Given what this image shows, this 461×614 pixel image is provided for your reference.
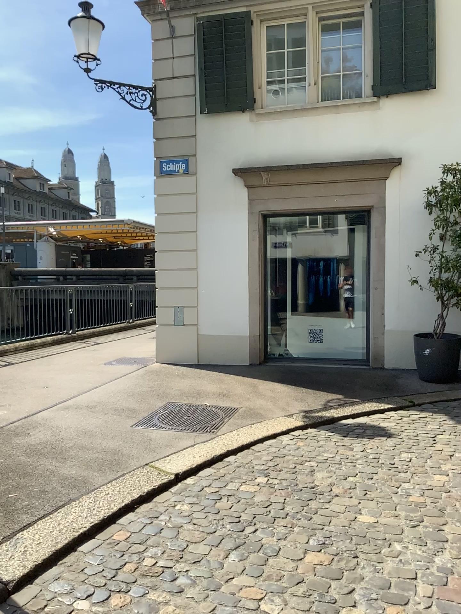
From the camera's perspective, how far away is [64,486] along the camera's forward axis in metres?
3.36

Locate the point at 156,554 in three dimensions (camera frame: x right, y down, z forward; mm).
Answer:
(-394, 1302, 2680)

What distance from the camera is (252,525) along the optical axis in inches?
115

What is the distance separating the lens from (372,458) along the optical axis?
383cm

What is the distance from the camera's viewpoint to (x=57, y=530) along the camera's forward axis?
2912mm

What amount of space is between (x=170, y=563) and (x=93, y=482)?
1056 millimetres

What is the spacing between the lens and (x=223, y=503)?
322 centimetres

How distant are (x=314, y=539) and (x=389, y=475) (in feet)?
3.27

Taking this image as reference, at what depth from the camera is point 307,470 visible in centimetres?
369

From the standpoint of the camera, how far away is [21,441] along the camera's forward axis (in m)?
4.07

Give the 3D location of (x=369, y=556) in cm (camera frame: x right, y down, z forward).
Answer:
(69, 125, 255)

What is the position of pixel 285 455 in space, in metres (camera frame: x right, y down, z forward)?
(0.42, 1.18, 4.01)

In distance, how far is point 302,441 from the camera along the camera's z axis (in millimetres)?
4312

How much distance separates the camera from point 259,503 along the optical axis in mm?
3197
